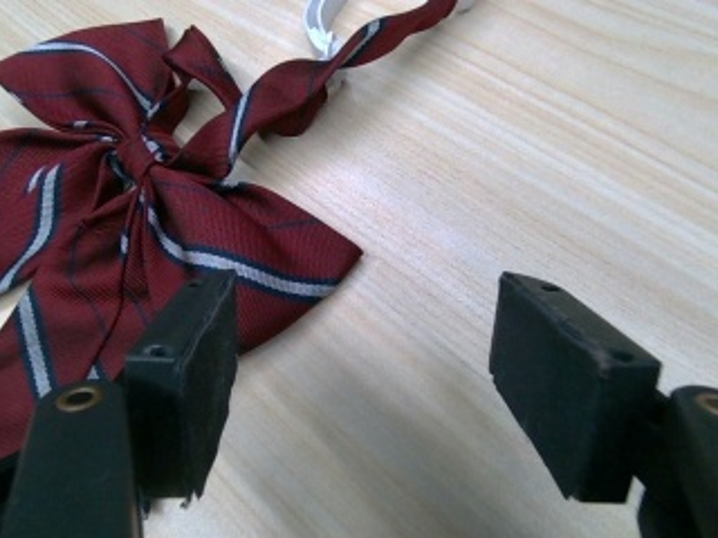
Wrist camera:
the point at (712,397) distance from lens: 7 centimetres.
range to the point at (97,254): 14 centimetres.
camera depth of the point at (351,422): 12 centimetres.
lens-to-point at (360,373) distance: 13 centimetres.
